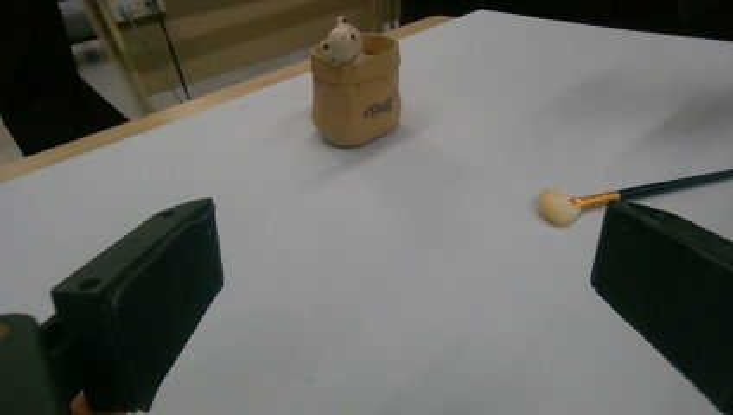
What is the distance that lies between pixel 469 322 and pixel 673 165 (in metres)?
0.222

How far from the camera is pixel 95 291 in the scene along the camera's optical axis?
0.055 metres

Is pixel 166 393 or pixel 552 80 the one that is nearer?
pixel 166 393

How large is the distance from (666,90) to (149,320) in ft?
1.585

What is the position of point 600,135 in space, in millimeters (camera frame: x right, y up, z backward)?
(205, 63, -326)

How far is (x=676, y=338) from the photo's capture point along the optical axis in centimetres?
6.9

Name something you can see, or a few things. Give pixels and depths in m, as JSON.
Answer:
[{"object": "small tan sack-shaped pot", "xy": [358, 92], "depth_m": 0.309}, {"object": "makeup brush", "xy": [597, 201], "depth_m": 0.254}]

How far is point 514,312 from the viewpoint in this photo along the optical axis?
0.201 m

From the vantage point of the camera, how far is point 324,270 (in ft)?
0.770

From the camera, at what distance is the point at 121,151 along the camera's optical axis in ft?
1.233

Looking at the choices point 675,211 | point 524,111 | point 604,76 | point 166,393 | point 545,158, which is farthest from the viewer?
point 604,76

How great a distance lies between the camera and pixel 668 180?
0.263m

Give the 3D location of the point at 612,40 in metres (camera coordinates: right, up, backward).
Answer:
(0.329, 0.223, -0.496)

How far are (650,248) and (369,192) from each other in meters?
0.226

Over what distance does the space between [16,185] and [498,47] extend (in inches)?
22.32

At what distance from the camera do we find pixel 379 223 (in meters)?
0.263

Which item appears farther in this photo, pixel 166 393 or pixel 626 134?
pixel 626 134

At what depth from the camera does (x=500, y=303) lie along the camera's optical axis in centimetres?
20.5
